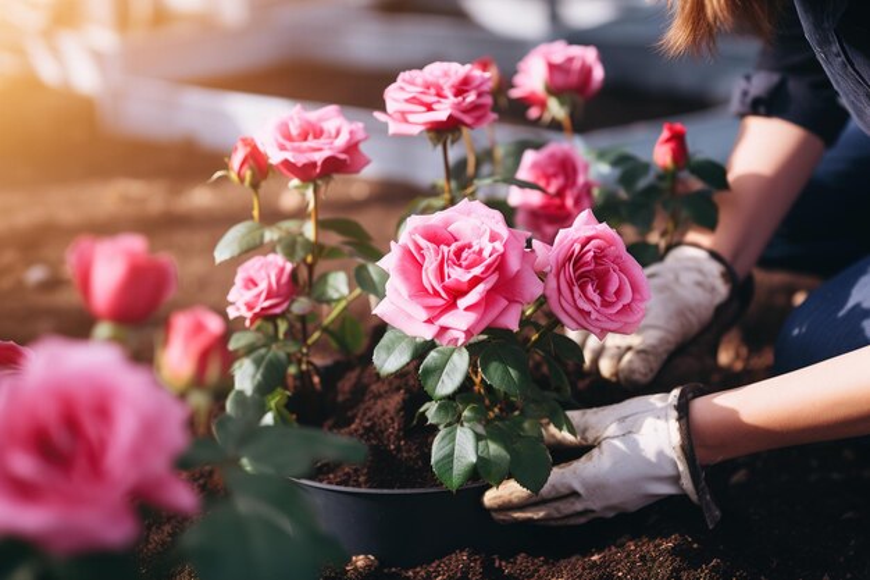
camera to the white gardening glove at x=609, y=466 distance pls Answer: 1096mm
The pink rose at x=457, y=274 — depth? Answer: 960mm
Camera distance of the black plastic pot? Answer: 1111mm
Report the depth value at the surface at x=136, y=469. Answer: 731mm
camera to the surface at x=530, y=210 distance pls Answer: 1260mm
